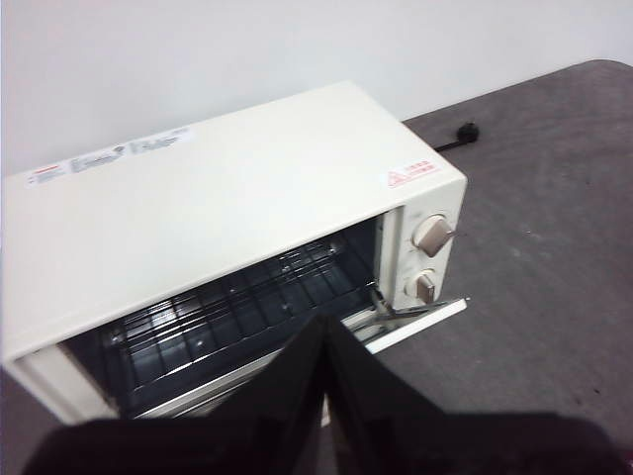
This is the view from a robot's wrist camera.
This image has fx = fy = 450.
- farther from viewpoint pixel 288,368 vs pixel 19,115: Pixel 19,115.
- farther from viewpoint pixel 63,389 vs pixel 487,174: Pixel 487,174.
- farther from viewpoint pixel 471,21 vs pixel 491,222: Pixel 471,21.
